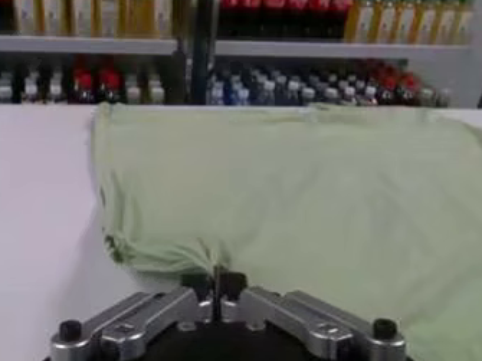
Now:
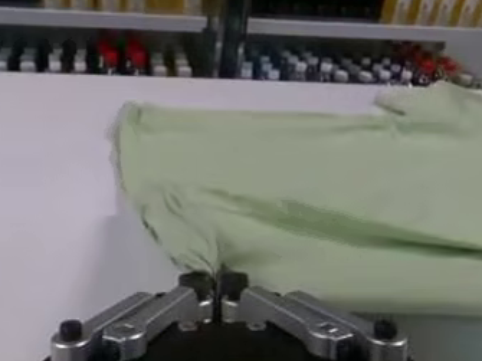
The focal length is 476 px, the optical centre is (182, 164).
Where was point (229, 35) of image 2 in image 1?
[199, 57]
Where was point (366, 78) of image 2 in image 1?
[331, 94]
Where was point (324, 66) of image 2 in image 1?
[291, 85]
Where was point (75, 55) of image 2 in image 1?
[51, 78]
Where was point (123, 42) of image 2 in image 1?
[97, 65]
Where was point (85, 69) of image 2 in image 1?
[61, 92]
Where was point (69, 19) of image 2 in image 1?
[44, 45]
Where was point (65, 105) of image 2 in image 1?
[35, 132]
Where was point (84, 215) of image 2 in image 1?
[48, 234]
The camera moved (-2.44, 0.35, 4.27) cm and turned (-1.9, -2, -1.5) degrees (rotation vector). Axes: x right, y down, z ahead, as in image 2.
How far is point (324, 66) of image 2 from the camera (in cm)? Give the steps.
Same point in image 1: (291, 85)
Lens distortion: small
With the camera's turn undone = (291, 85) rotated by (1.9, 2, 1.5) degrees = (312, 71)
Disparity in x = 312 - 324 = -12 px
Pixels from centre = 312 - 182 = 130 px
Depth = (focal length · move right - pixels from centre · move ahead) / disparity = (476 · (-2.44) - 130 · 4.27) / (-12) = (-1161.44 - 555.1) / (-12) = -1716.54 / (-12) = 143.0 cm
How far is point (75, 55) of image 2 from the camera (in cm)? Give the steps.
Same point in image 1: (51, 78)
Lens distortion: small
With the camera's turn undone = (51, 78) rotated by (1.9, 2, 1.5) degrees = (70, 59)
Disparity in x = 70 - 75 = -5 px, too small to triangulate
Depth by eye ≈ 136.0 cm
